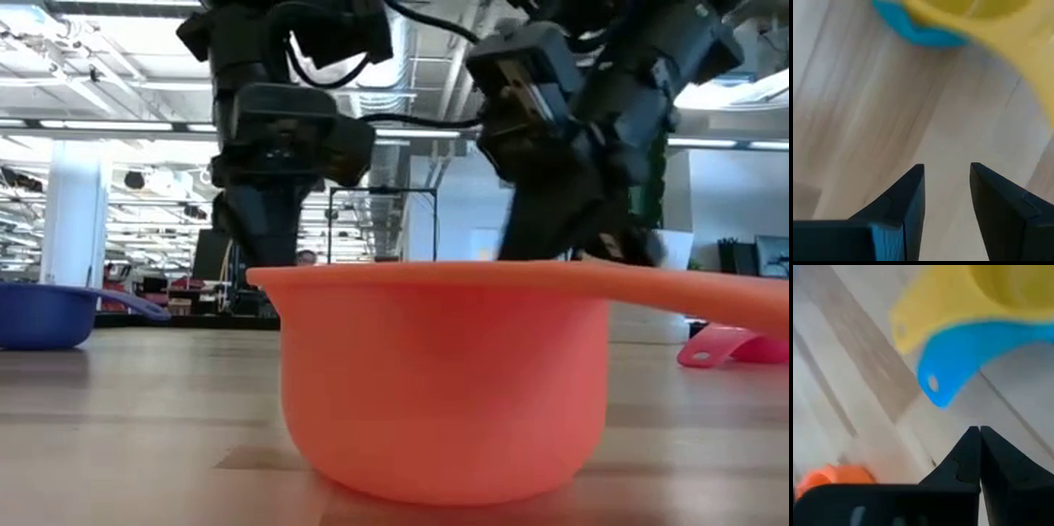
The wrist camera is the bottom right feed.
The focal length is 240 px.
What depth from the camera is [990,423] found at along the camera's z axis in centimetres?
15.6

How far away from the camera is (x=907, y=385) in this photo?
203mm

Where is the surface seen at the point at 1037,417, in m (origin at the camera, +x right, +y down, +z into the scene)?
(0.070, 0.014, 0.137)

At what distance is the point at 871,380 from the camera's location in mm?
230

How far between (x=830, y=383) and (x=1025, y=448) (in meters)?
0.214

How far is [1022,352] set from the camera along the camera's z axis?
14.3 centimetres

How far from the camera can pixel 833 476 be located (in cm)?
19.7

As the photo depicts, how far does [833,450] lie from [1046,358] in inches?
9.04

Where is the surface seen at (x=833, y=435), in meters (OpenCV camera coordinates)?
(-0.095, 0.043, 0.266)

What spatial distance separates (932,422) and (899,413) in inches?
1.36

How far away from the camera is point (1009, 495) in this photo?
0.058m

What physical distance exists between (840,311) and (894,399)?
4.74 inches

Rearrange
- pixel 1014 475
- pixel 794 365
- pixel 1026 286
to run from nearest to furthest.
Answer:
pixel 1014 475 < pixel 1026 286 < pixel 794 365

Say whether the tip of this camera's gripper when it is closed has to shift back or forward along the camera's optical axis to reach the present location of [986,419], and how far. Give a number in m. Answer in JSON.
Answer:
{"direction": "forward", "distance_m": 0.052}

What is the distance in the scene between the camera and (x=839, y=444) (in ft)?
0.853

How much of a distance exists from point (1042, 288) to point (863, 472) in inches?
8.17

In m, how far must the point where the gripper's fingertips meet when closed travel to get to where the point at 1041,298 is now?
0.095

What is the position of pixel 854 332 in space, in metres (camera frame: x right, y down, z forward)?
(-0.067, -0.063, 0.246)

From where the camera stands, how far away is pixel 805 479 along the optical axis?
21.7cm

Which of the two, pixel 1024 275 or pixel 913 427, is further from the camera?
pixel 913 427

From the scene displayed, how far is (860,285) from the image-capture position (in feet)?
0.793

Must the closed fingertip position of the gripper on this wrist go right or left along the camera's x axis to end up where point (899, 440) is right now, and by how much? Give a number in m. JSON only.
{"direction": "left", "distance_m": 0.045}

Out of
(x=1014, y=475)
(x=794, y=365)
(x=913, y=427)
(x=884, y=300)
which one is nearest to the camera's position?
(x=1014, y=475)

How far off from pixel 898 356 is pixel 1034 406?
4.80 inches

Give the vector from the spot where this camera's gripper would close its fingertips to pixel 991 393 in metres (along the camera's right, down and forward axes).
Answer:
(0.021, -0.021, 0.050)

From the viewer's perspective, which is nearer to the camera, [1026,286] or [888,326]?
[1026,286]

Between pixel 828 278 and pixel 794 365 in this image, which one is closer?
pixel 828 278
